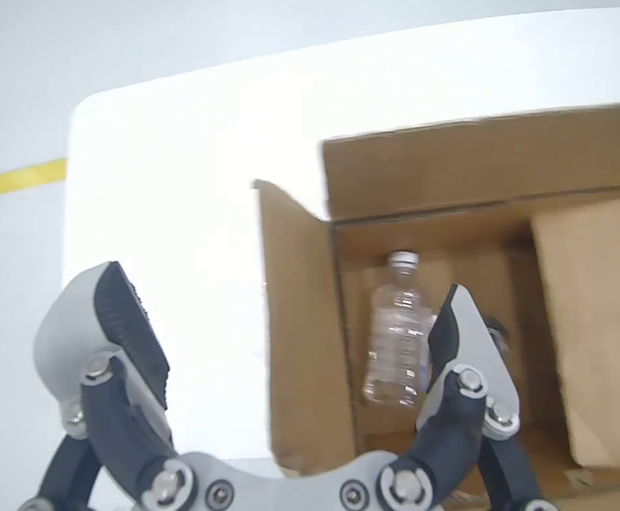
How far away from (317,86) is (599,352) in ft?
1.46

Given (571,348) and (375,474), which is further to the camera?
(571,348)

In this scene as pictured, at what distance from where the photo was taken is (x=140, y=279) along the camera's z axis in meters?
0.42

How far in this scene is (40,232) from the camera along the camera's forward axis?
1.21m

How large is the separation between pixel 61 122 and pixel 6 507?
155.5cm

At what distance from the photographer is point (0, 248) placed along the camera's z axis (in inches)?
47.46

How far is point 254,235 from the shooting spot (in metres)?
0.42

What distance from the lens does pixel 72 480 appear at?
0.07m

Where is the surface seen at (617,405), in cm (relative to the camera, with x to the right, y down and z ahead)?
(26.5, 12.8, 26.0)

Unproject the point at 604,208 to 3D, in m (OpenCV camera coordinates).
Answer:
(0.270, -0.044, 0.293)

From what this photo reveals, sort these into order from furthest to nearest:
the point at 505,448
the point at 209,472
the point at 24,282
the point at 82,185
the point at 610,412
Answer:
the point at 24,282 → the point at 82,185 → the point at 610,412 → the point at 505,448 → the point at 209,472

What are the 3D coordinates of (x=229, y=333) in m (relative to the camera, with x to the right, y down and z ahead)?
(-0.103, 0.101, 0.399)

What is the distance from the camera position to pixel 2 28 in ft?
4.90

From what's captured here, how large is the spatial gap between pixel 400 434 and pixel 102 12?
6.778ft

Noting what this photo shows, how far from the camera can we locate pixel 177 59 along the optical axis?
1.33 m

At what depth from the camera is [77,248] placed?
0.44m

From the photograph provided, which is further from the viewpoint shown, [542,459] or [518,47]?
[518,47]

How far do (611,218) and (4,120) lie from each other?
2.08 m

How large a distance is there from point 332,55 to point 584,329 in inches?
17.98

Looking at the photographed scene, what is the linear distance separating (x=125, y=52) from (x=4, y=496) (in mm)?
1873

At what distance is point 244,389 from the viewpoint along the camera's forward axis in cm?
38.3

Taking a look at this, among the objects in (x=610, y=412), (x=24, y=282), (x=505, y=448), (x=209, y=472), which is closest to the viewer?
(x=209, y=472)

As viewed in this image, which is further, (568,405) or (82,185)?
(82,185)
